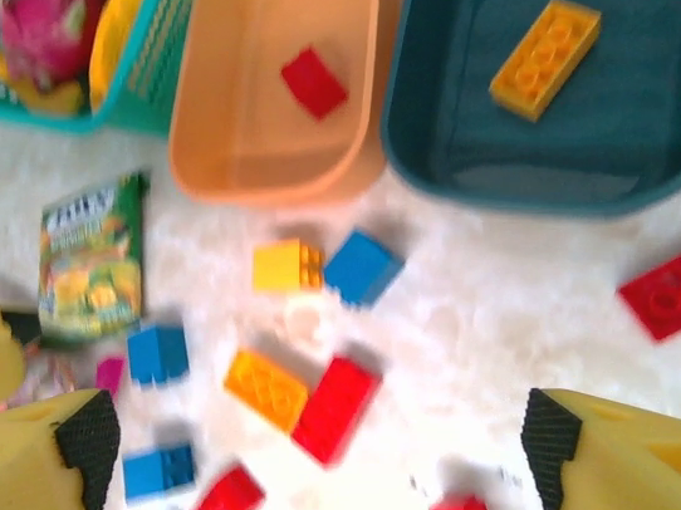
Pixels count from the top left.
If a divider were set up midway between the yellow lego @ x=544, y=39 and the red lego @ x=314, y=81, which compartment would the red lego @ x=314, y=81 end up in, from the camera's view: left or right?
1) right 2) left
2) left
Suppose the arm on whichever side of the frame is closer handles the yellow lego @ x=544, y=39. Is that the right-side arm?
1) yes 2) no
1) yes
